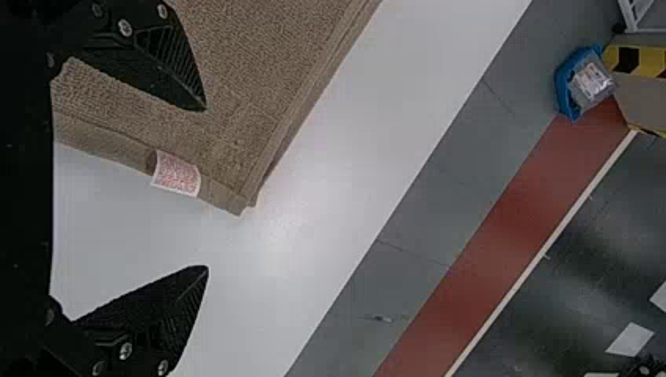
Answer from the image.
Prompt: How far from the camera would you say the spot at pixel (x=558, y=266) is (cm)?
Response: Roughly 271 centimetres.

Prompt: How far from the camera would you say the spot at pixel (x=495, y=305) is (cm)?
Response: Roughly 247 centimetres.

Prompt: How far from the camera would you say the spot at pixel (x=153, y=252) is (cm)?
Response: Roughly 24 centimetres.

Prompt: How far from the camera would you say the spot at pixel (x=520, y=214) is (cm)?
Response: Roughly 206 centimetres.

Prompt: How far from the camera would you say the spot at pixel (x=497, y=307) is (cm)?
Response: Roughly 250 centimetres.

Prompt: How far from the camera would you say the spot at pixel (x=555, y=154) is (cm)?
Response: Roughly 195 centimetres.

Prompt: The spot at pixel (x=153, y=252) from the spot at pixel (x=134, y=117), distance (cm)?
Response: Roughly 10 centimetres.

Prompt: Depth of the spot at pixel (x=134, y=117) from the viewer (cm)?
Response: Roughly 19 centimetres.

